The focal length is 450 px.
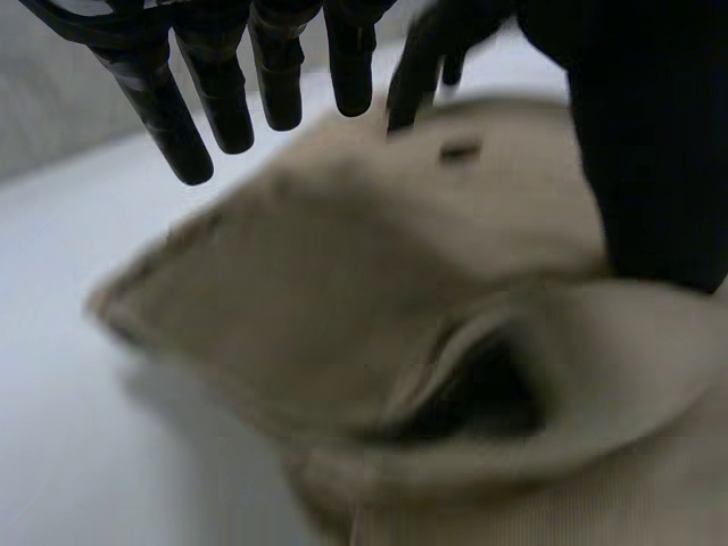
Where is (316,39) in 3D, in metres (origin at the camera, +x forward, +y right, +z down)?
(0.756, -0.082, -0.405)

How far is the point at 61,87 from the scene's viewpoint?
0.537 m

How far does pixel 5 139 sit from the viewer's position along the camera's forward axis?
20.24 inches

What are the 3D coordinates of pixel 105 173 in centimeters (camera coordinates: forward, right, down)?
(51.3, -30.1, -12.0)

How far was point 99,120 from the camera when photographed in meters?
0.574

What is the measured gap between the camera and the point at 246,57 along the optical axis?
678mm

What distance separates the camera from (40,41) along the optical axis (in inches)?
20.14

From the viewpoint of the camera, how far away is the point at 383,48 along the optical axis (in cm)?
83.9

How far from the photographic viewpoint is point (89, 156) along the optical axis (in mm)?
563

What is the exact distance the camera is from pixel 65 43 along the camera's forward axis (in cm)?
52.7

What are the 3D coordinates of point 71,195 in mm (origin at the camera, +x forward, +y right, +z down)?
(474, -315, -88)

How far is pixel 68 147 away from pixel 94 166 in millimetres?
62

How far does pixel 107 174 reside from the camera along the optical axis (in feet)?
1.668
